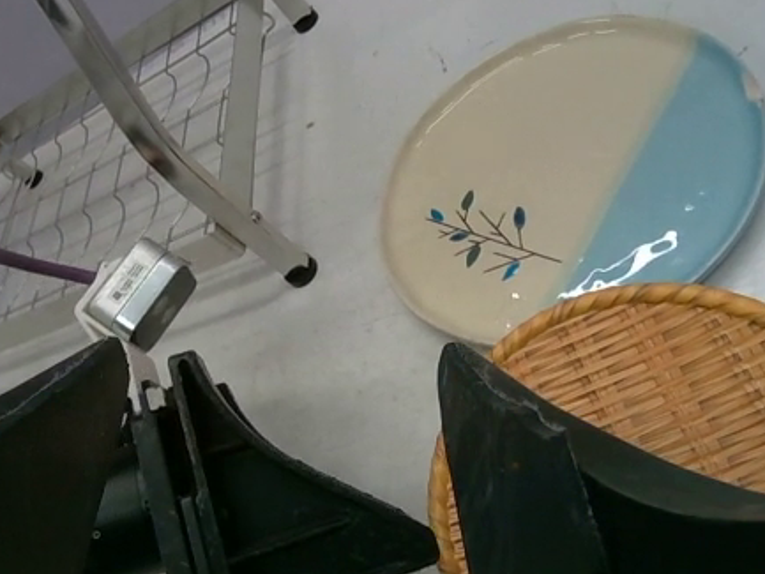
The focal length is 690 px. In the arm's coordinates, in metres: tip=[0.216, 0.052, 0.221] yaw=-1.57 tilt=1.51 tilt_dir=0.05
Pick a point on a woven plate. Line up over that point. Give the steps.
Woven plate: pixel (704, 377)
Spot straight below the gripper: (576, 546)
Offset right in the image: about 0.064 m
Offset up in the image: about 0.058 m
Image right, in the arm's axes = (cos(yaw), sin(yaw)) = (cos(-1.57), sin(-1.57)) = (0.001, -1.000)
Image up, in the arm's axes = (-sin(yaw), cos(yaw)) = (1.000, 0.001)
Move = offset right * image right + offset up * image up = 0.064 * (0.001, -1.000) + 0.058 * (1.000, 0.001) = (0.058, -0.064) m
Target = tip + move = (0.216, 0.052) + (0.058, -0.064) = (0.274, -0.012) m
Distance to move = sqrt(0.058^2 + (-0.064)^2) = 0.086 m
Lined up before moving (within 0.02 m)? 0.086 >= 0.02, so no
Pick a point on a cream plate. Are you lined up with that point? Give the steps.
Cream plate: pixel (594, 158)
Spot straight below the gripper: (576, 546)
Offset right in the image: about 0.048 m
Offset up in the image: about 0.191 m
Image right, in the arm's axes = (cos(yaw), sin(yaw)) = (cos(-1.57), sin(-1.57)) = (0.001, -1.000)
Image up, in the arm's axes = (-sin(yaw), cos(yaw)) = (1.000, 0.001)
Move = offset right * image right + offset up * image up = 0.048 * (0.001, -1.000) + 0.191 * (1.000, 0.001) = (0.191, -0.048) m
Target = tip + move = (0.216, 0.052) + (0.191, -0.048) = (0.407, 0.004) m
Distance to move = sqrt(0.191^2 + (-0.048)^2) = 0.197 m
Lined up (within 0.02 m)? 0.197 >= 0.02, so no
